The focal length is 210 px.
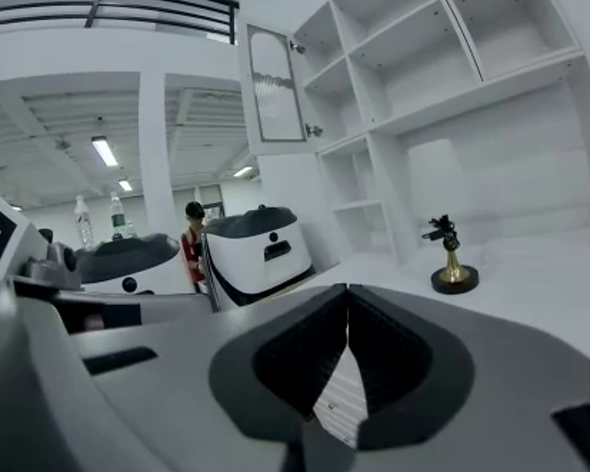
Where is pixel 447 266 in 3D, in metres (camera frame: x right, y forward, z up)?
(0.397, 0.490, -0.100)

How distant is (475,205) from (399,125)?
426 mm

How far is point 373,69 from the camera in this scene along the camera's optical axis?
69.4 cm

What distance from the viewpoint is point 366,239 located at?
103.3 centimetres

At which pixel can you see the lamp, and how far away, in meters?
(452,256), 0.470 meters

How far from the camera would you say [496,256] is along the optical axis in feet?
1.62

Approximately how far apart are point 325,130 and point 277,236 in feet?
2.02

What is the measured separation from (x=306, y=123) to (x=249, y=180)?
12.592 ft

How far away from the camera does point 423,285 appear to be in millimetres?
544

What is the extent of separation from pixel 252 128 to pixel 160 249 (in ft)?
1.99

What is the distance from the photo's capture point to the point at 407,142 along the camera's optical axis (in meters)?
0.76

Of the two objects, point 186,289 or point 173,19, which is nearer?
point 186,289

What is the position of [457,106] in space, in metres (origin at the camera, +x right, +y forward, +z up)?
(0.499, 0.463, 0.390)

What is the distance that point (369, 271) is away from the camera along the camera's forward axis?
0.77 metres

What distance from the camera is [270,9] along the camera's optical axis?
3.993 ft

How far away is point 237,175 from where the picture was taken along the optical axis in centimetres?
469.7

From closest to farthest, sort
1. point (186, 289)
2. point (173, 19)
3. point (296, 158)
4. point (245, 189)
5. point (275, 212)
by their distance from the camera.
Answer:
point (186, 289), point (275, 212), point (296, 158), point (173, 19), point (245, 189)

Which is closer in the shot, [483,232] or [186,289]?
[483,232]
